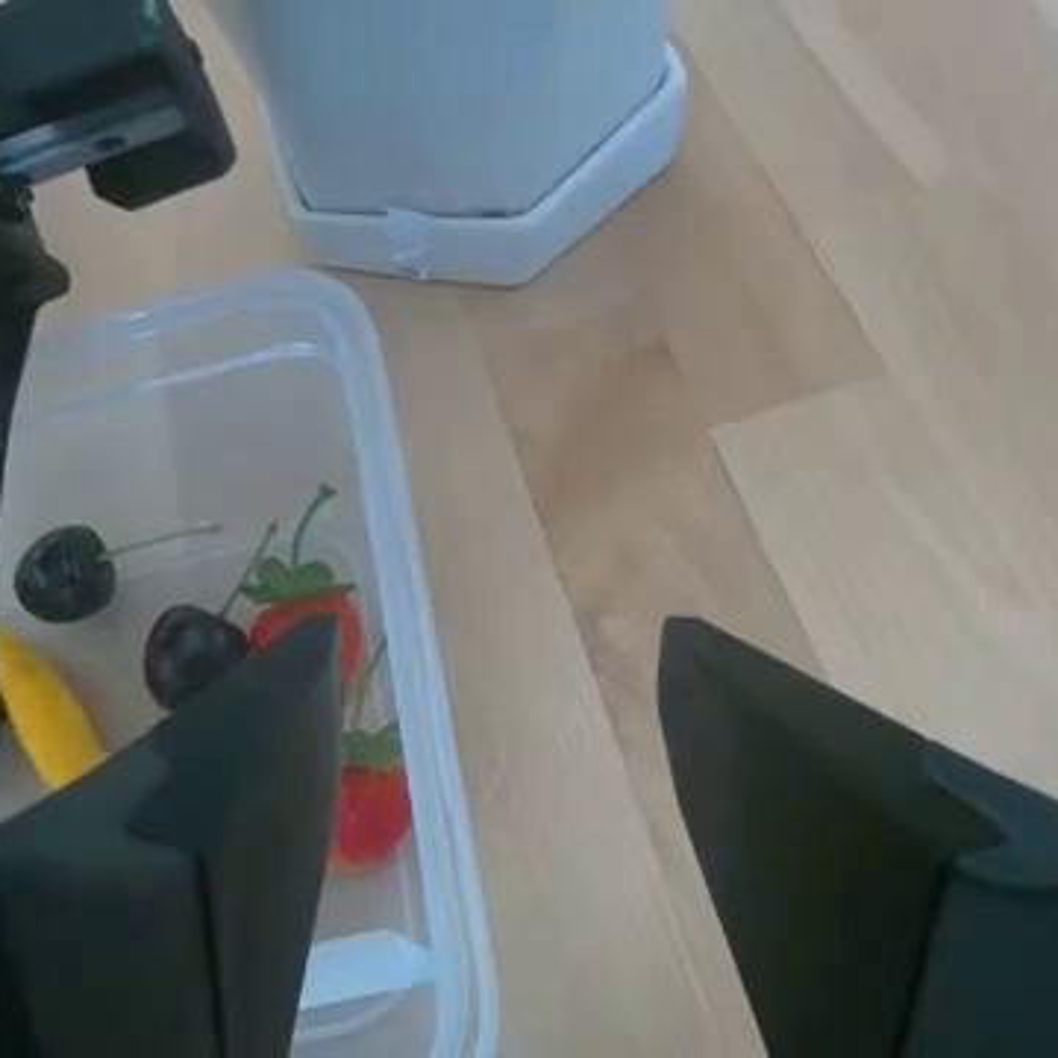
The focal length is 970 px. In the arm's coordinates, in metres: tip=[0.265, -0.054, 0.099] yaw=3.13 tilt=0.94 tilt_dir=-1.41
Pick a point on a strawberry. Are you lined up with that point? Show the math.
Strawberry: at (374, 794)
Where the gripper would land, going straight down: (581, 889)
Offset right in the image ≈ -0.039 m
Offset up in the image ≈ 0.017 m
Image right, in the arm's axes = (cos(yaw), sin(yaw)) = (cos(3.13), sin(3.13)) = (-1.000, 0.012)
Image up, in the arm's axes = (-sin(yaw), cos(yaw)) = (-0.012, -1.000)
Move = offset right × image right + offset up × image up = -0.039 × (-1.000, 0.012) + 0.017 × (-0.012, -1.000) = (0.039, -0.017) m
Goal = tip + move = (0.265, -0.054) + (0.039, -0.017) = (0.304, -0.071) m
Length of the move = √(0.039² + (-0.017)²) = 0.043 m
Lined up (within 0.02 m)? 0.043 ≥ 0.02, so no
